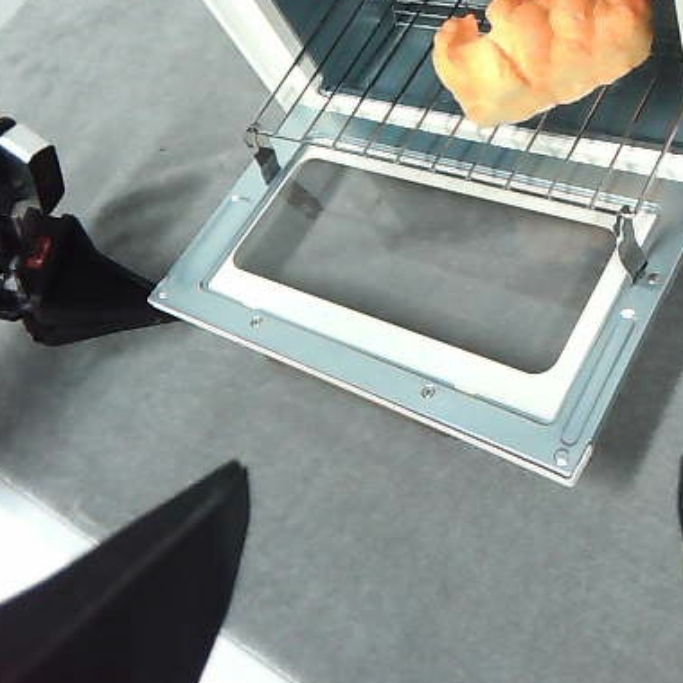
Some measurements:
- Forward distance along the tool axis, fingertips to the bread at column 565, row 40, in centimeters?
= 28.9
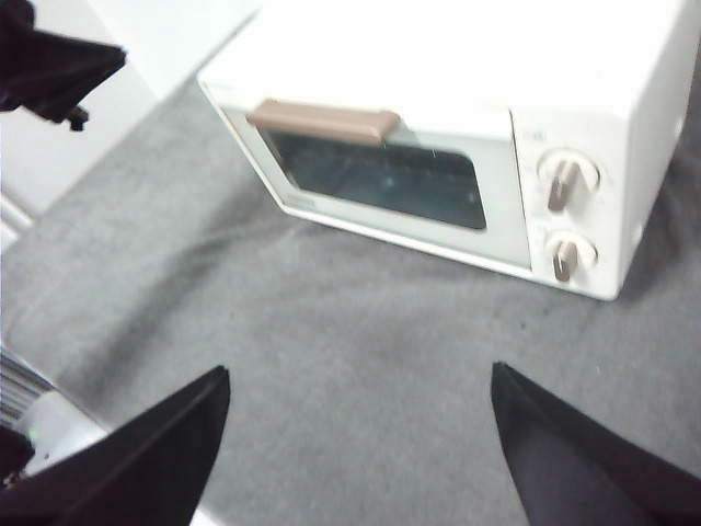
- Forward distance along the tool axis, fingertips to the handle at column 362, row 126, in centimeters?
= 25.3
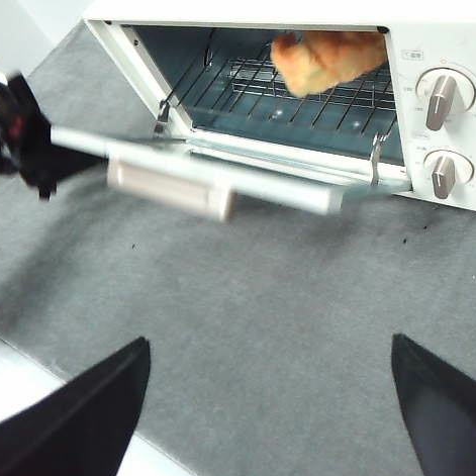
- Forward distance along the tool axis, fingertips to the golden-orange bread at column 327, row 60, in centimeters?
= 27.7
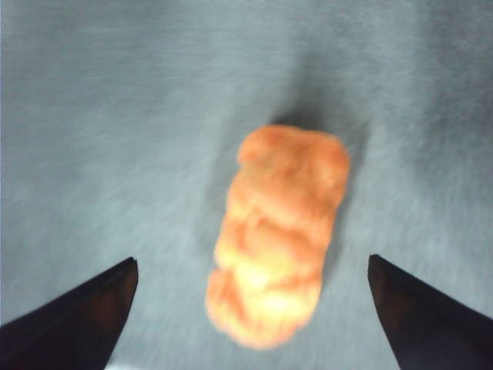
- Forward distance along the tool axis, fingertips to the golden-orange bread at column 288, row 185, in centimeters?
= 4.5
